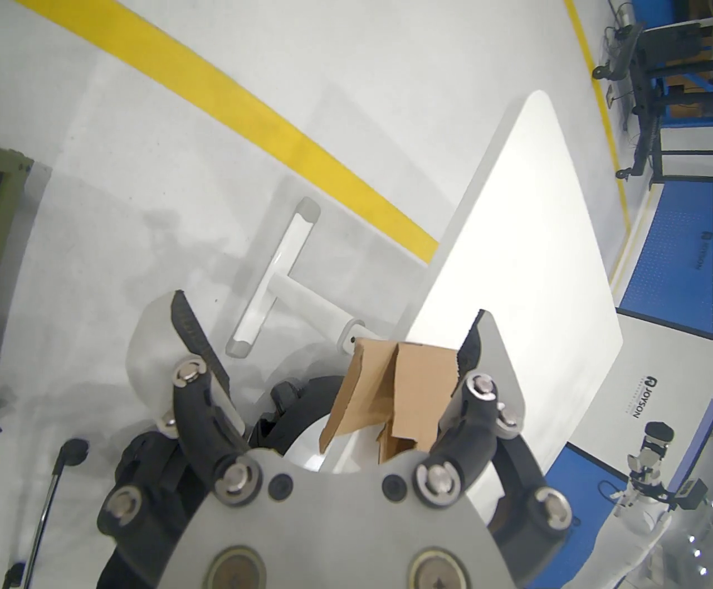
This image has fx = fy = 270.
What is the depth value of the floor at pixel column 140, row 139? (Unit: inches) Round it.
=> ~21 in
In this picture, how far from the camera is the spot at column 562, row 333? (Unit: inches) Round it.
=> ~17 in
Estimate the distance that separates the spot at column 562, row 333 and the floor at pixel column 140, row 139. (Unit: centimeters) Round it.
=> ~89 cm
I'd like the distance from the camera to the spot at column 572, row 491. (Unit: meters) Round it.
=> ~2.38 m
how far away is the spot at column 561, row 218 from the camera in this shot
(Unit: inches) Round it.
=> ~12 in
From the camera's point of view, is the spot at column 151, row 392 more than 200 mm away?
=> nope
